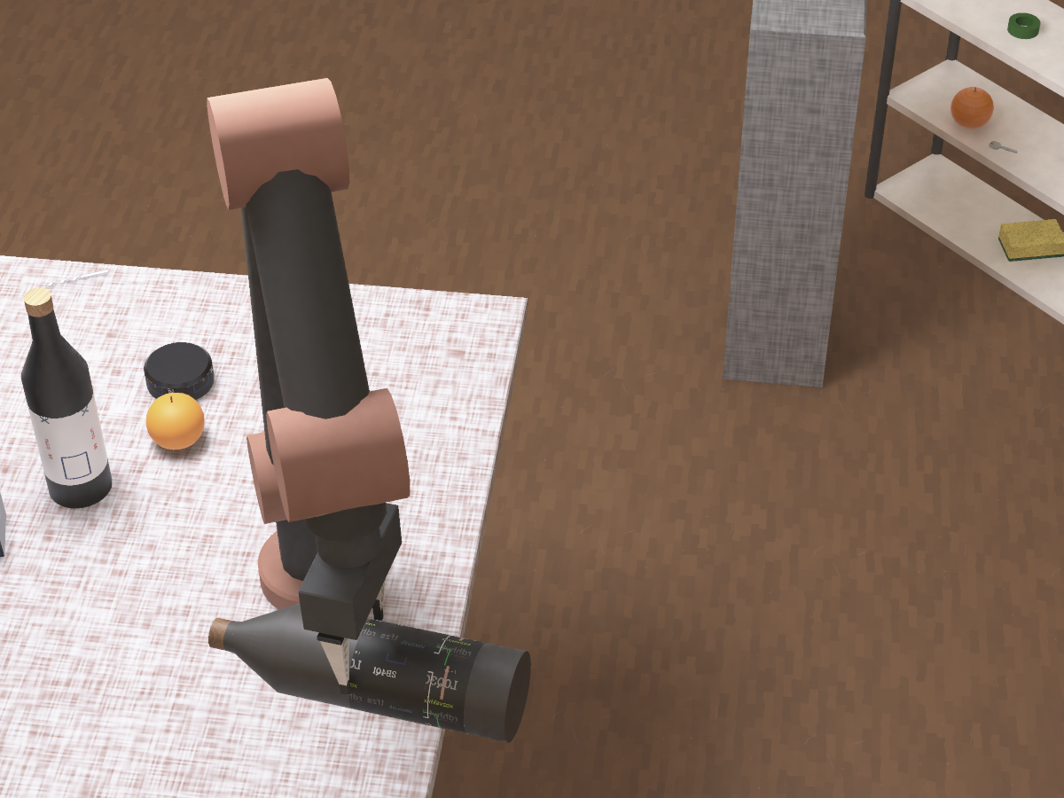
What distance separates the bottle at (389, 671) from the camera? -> about 1.95 m
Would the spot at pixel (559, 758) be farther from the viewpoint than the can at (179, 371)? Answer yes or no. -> yes
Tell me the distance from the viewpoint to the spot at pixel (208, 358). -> about 2.59 m
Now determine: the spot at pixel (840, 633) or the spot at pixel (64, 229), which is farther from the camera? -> the spot at pixel (64, 229)
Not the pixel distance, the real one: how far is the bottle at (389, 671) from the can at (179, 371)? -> about 0.76 m
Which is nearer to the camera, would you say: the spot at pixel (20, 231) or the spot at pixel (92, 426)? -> the spot at pixel (92, 426)
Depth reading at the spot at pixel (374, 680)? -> about 1.95 m
